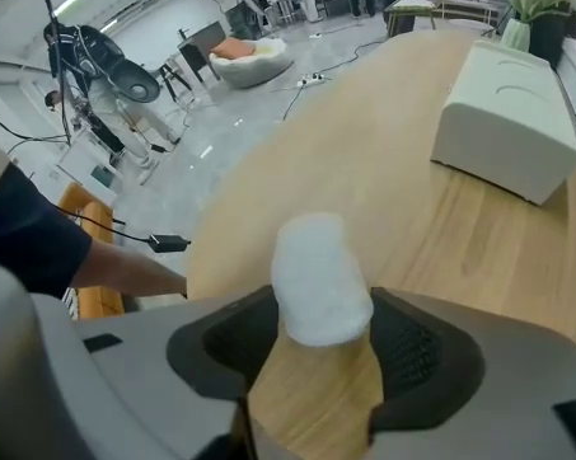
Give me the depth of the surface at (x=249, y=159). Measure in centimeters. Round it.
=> 31
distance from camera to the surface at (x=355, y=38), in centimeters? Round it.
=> 143
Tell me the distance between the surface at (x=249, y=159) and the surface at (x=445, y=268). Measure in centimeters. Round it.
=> 31
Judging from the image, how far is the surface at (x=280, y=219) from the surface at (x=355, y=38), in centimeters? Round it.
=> 258
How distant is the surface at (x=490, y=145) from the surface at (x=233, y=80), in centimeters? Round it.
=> 223
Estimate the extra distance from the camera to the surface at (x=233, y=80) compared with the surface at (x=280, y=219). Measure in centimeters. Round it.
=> 138
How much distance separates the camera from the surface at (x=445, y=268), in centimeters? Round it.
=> 14
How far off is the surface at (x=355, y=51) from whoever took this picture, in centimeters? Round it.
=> 127
